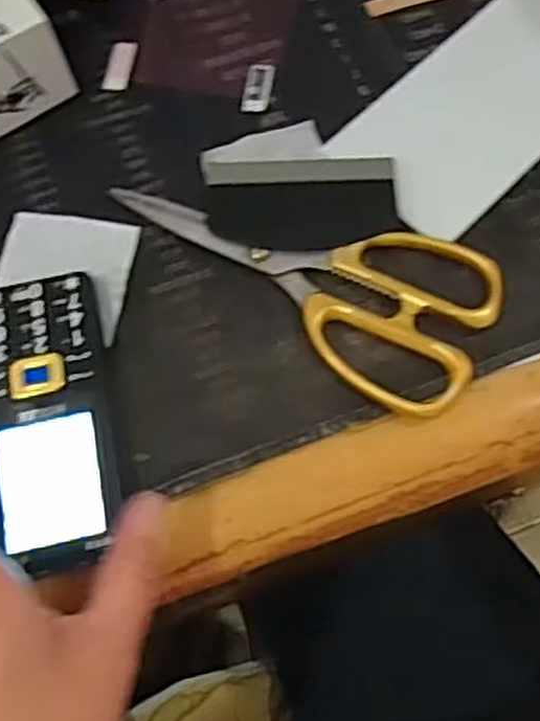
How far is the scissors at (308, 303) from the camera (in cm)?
37.9
